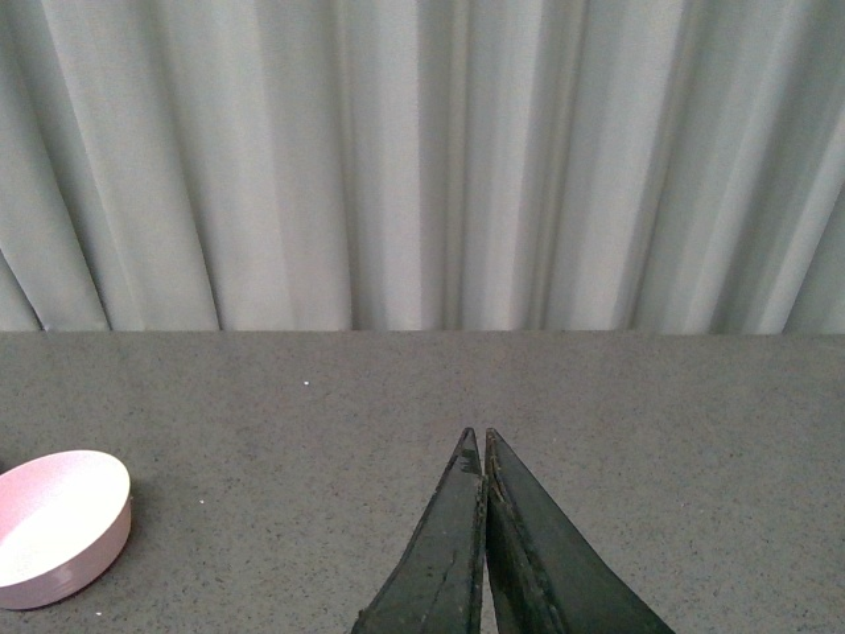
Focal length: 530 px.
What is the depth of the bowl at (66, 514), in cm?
42.3
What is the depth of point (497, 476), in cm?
8.5
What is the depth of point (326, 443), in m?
0.51
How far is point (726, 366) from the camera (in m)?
0.64
